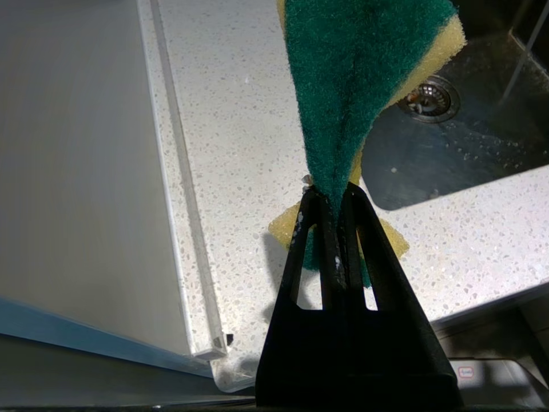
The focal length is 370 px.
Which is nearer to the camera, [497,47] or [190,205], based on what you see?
[190,205]

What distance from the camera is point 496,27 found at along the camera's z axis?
66.2 cm

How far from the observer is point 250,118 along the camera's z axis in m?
0.390

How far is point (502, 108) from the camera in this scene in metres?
0.592

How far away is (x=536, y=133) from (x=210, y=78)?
51.5cm

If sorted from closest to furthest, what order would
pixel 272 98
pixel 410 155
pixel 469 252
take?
pixel 469 252 < pixel 272 98 < pixel 410 155

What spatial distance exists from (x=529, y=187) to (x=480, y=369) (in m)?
0.627

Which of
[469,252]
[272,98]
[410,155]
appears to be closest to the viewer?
[469,252]

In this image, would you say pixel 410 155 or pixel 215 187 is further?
pixel 410 155

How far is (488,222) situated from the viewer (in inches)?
11.53

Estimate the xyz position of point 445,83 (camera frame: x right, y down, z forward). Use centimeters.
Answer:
(29.4, -21.0, 62.0)

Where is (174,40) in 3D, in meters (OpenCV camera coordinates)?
(-0.119, -0.198, 0.458)

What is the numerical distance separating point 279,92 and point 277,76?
0.99 inches

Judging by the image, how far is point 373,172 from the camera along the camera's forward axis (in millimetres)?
538

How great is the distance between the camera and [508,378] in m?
0.749

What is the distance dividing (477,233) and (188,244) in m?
0.234

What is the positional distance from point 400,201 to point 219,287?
0.312 m

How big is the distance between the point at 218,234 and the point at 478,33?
25.43 inches

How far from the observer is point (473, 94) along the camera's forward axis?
608 millimetres

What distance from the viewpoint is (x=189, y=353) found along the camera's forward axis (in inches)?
10.15

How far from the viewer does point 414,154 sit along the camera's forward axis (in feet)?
1.811

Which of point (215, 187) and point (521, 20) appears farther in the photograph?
point (521, 20)

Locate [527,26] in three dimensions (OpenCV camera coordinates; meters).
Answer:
(0.448, -0.319, 0.628)
